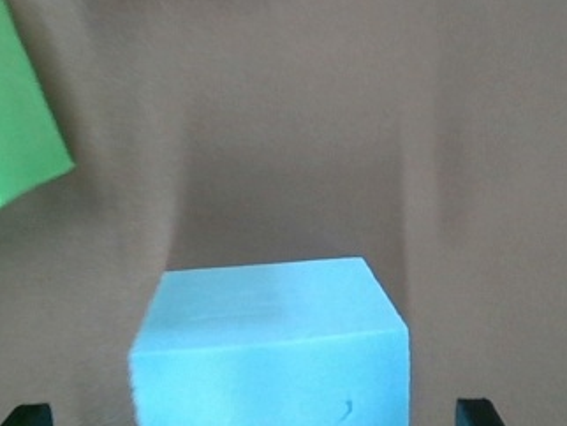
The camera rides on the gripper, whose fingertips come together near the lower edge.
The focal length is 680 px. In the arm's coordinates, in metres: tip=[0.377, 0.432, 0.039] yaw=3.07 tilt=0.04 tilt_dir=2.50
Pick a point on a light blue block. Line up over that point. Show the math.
Light blue block: pixel (270, 368)
Where the gripper would land: (254, 412)
Gap right in the picture ≈ 0.004 m
Gap up in the picture ≈ 0.016 m
Picture right, in the arm's axes = (cos(yaw), sin(yaw)) = (cos(3.07), sin(3.07)) = (-0.997, 0.072)
Picture up, in the arm's axes = (-sin(yaw), cos(yaw)) = (-0.072, -0.997)
Move = gap right * picture right + gap up * picture up = 0.004 * (-0.997, 0.072) + 0.016 * (-0.072, -0.997) = (-0.005, -0.016) m
Target = tip + move = (0.377, 0.432) + (-0.005, -0.016) = (0.372, 0.416) m
Length of the move = sqrt((-0.005)^2 + (-0.016)^2) = 0.017 m
Lined up before moving (within 0.02 m)? 0.017 < 0.02, so yes
